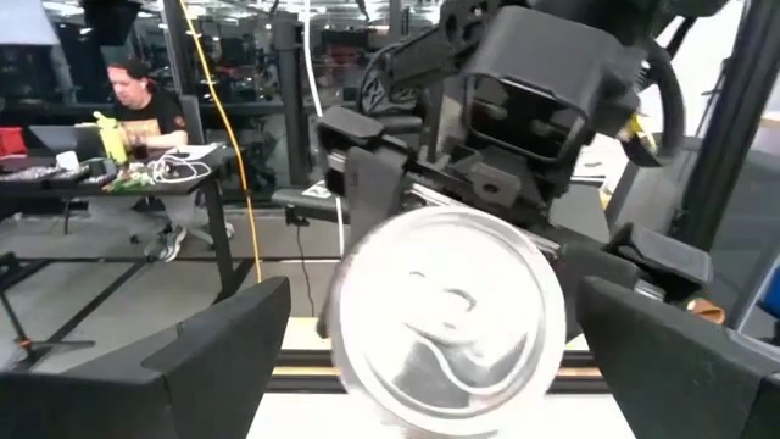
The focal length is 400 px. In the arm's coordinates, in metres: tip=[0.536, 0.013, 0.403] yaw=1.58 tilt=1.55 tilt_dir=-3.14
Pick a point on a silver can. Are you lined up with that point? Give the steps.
Silver can: pixel (447, 315)
Where the gripper would land if lowered straight down: (429, 292)
Gap right in the picture: about 0.005 m
Gap up in the picture: about -0.007 m
Picture right, in the arm's axes = (cos(yaw), sin(yaw)) = (cos(1.58), sin(1.58)) = (-0.009, 1.000)
Picture up, in the arm's axes = (-sin(yaw), cos(yaw)) = (-1.000, -0.009)
Move = gap right * picture right + gap up * picture up = 0.005 * (-0.009, 1.000) + (-0.007) * (-1.000, -0.009) = (0.007, 0.005) m
Target = tip + move = (0.536, 0.013) + (0.007, 0.005) = (0.543, 0.018) m
Distance to move = sqrt(0.007^2 + 0.005^2) = 0.009 m
Lined up (within 0.02 m)? 0.009 < 0.02, so yes
